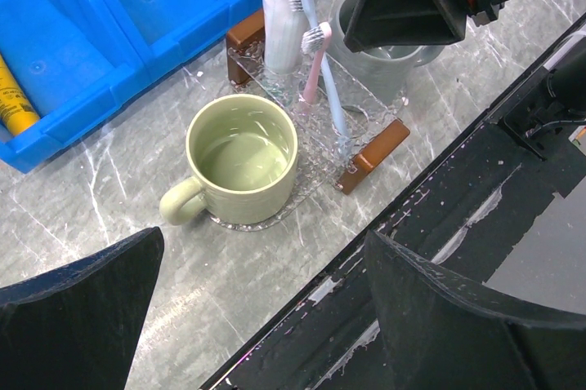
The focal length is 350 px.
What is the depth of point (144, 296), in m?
0.130
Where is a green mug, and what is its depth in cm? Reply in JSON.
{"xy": [243, 133], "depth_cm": 36.1}
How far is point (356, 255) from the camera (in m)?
0.360
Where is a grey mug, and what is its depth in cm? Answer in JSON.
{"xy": [380, 67], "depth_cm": 33.2}
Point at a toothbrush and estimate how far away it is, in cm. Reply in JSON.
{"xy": [317, 37], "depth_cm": 21.0}
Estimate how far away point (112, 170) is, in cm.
36.6
